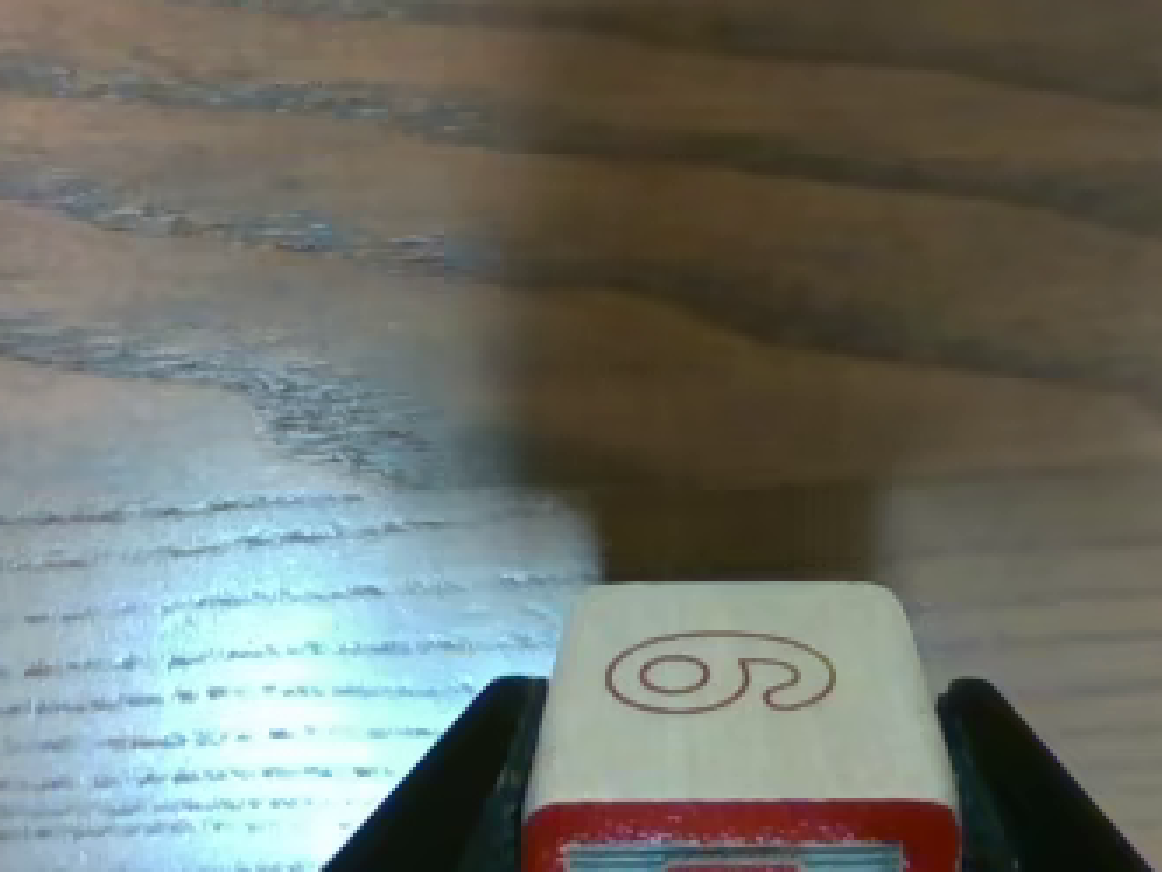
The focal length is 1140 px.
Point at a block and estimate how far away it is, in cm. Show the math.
Pixel: (743, 793)
Edge pixels: (533, 775), (950, 775)
Size in pixels = 950 - 533 = 417 px
True size: about 2.9 cm
Depth = focal length * true size / size in pixels = 1140 * 2.9 / 417 = 7.9 cm
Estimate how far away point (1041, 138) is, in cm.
11.7
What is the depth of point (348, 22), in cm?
11.0
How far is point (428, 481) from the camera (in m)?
0.118
